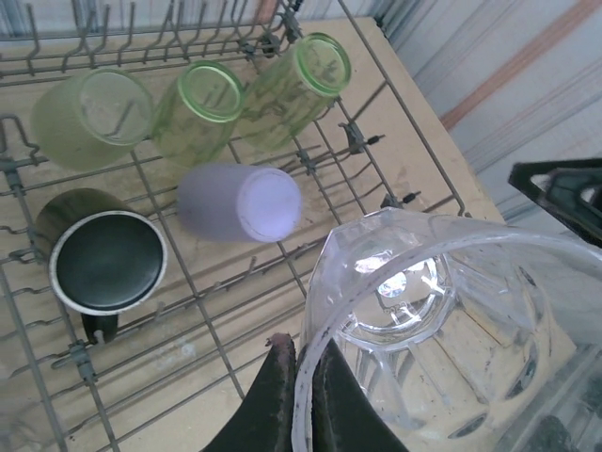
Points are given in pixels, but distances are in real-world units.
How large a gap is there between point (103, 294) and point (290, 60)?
25.5 centimetres

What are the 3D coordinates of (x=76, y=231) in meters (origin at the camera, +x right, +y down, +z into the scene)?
(-0.149, 0.005, 0.245)

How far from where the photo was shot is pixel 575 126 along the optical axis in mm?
574

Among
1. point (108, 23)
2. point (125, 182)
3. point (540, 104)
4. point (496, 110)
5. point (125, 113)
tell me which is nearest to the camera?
point (125, 113)

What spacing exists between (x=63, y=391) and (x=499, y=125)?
29.33 inches

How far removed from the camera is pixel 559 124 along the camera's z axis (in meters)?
0.591

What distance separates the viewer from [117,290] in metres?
0.272

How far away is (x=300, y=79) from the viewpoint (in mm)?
338

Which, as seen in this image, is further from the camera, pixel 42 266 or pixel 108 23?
pixel 108 23

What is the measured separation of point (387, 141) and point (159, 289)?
42.1cm

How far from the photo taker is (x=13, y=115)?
37.1 cm

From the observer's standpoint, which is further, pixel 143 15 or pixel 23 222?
pixel 143 15

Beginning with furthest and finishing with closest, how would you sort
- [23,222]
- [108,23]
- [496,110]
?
[496,110] > [108,23] > [23,222]

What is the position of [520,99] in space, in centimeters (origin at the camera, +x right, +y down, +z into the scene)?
(38.3, -21.3, 62.2)

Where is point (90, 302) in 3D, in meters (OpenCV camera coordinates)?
(-0.148, 0.056, 0.260)

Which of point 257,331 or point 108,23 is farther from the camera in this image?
point 108,23

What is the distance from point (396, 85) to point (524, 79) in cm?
20.9

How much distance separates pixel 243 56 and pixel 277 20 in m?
0.074

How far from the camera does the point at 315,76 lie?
0.337 metres

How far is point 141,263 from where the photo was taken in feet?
0.921

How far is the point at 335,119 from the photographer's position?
57.8cm

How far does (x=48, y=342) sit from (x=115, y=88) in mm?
233

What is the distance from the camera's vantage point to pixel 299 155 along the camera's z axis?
1.572 feet
